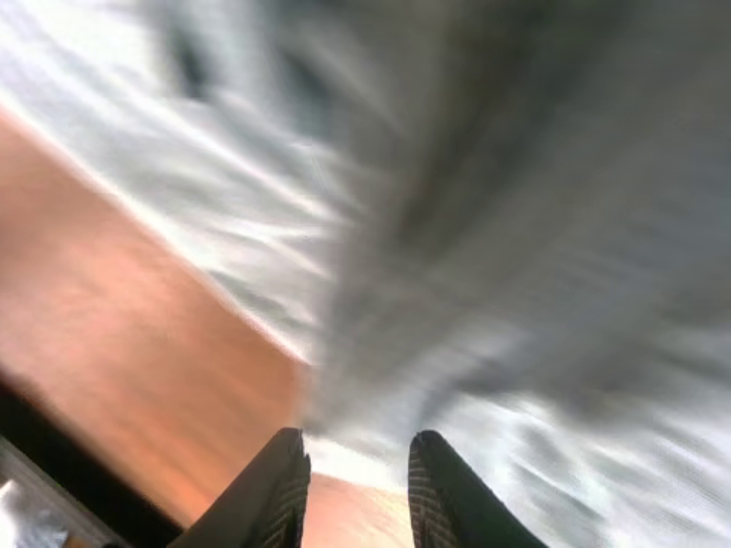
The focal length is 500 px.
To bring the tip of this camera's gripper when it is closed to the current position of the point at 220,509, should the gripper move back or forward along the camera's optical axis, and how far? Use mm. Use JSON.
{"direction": "back", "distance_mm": 33}

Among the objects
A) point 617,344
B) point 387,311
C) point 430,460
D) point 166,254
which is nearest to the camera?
point 430,460

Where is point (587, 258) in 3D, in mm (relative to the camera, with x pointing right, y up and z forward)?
(41, 3, 93)

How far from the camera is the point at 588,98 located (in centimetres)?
7.9

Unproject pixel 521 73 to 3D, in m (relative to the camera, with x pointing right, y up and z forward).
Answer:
(0.026, 0.033, 0.081)

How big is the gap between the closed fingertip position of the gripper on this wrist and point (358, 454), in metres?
0.06

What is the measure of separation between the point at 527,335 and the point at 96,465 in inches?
10.01

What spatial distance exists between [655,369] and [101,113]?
0.469ft

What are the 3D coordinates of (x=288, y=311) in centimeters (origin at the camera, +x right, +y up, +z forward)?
(-2.1, -1.0, 13.4)

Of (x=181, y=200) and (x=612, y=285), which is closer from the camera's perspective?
(x=612, y=285)

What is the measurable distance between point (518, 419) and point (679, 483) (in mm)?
35

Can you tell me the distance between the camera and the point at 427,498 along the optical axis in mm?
76

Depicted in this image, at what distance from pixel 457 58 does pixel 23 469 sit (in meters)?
0.30

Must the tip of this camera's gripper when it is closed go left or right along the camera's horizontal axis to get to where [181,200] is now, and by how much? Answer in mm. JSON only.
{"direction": "left", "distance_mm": 47}

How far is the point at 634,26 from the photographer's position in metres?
0.07

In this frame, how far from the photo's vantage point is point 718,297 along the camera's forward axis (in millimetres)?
86

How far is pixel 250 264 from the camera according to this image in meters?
0.13

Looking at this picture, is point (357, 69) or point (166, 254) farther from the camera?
point (166, 254)

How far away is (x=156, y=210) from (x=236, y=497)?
0.10 metres

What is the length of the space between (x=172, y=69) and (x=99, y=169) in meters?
0.04

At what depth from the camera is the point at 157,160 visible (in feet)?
0.42

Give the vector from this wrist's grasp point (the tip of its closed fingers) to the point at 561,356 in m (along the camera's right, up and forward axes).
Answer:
(0.043, 0.017, 0.010)

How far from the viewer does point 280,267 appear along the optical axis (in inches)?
5.01

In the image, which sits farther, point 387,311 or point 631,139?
point 387,311

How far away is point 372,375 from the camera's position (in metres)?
0.13

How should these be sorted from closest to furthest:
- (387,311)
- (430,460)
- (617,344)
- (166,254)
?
(430,460) < (617,344) < (387,311) < (166,254)

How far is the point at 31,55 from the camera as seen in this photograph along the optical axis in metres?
0.13
